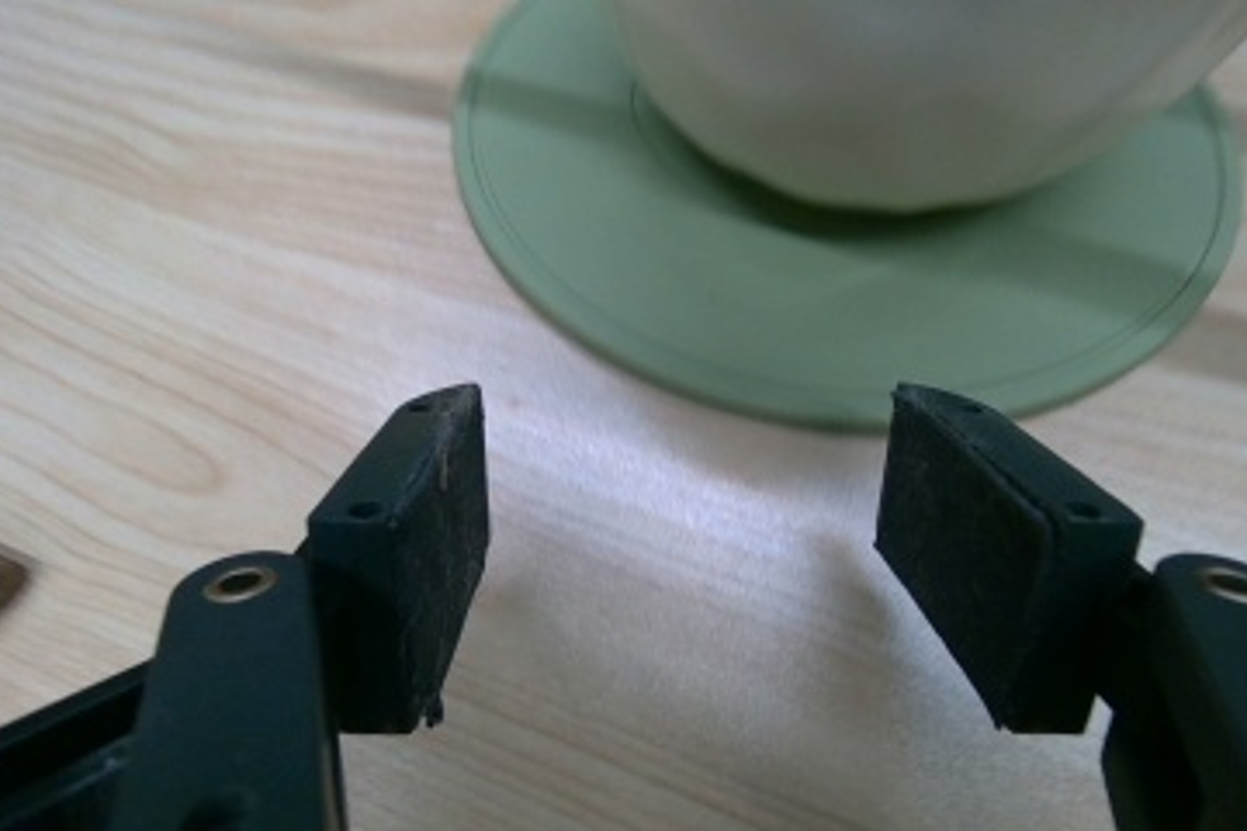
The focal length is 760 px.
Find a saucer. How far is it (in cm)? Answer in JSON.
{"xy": [767, 302], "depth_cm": 13.3}
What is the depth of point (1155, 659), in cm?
6.0
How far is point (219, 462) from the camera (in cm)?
12.5
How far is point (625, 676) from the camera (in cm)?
10.6
